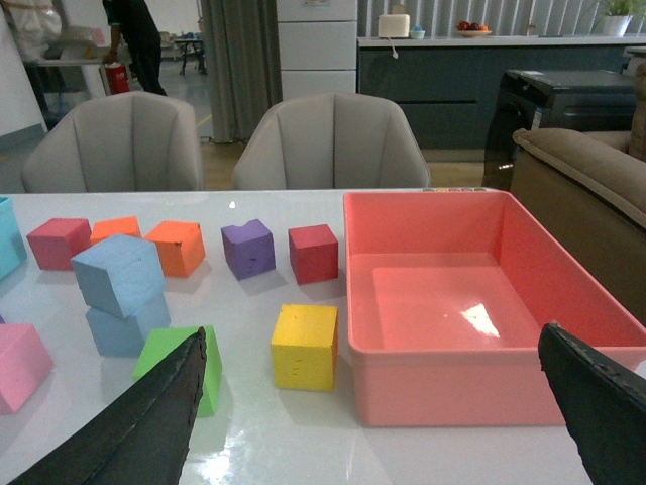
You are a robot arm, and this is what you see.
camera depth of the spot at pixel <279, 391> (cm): 41.4
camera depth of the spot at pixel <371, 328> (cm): 49.3
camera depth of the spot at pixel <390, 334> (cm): 48.1
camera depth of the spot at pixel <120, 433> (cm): 6.7
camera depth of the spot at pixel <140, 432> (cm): 7.1
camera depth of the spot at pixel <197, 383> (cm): 9.3
